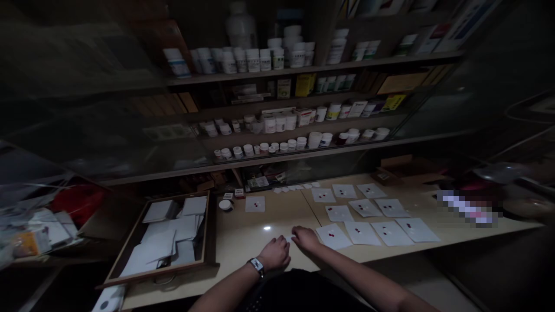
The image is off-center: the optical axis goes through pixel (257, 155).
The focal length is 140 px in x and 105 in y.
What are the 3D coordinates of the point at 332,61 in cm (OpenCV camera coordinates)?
(17.5, -29.3, 32.2)

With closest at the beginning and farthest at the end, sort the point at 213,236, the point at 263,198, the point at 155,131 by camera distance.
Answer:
the point at 155,131 → the point at 213,236 → the point at 263,198

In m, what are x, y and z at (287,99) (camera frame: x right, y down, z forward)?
(0.115, -0.288, 0.543)

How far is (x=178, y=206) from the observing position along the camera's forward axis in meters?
0.672

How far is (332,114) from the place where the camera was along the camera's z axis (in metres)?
0.539

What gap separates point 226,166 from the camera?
0.545 metres

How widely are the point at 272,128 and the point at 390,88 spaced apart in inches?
17.18

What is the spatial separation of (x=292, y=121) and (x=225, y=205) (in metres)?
0.552

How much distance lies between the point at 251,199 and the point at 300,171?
0.326 metres

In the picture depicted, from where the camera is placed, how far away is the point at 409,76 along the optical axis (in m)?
0.439

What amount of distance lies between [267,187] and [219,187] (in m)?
0.267

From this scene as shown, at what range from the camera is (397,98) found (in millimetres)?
519

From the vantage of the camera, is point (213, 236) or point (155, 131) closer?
point (155, 131)

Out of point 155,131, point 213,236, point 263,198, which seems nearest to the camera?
point 155,131

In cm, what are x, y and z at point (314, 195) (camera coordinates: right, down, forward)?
(29.1, 28.0, 71.4)

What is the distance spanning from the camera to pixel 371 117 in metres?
0.563

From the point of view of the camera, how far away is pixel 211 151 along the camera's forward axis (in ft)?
1.731

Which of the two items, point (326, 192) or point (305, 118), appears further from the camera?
point (326, 192)

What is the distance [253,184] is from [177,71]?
0.681 m

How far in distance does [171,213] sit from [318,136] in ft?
2.584

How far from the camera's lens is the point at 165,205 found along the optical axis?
0.637m

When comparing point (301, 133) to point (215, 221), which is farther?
point (215, 221)

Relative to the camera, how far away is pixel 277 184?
0.767 m
